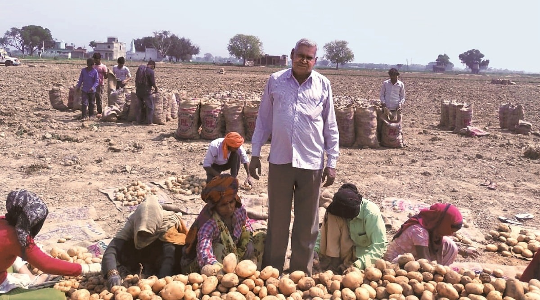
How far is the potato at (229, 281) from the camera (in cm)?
241.0
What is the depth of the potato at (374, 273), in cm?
254.5
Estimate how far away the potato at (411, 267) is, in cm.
258.6
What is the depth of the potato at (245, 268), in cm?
247.5
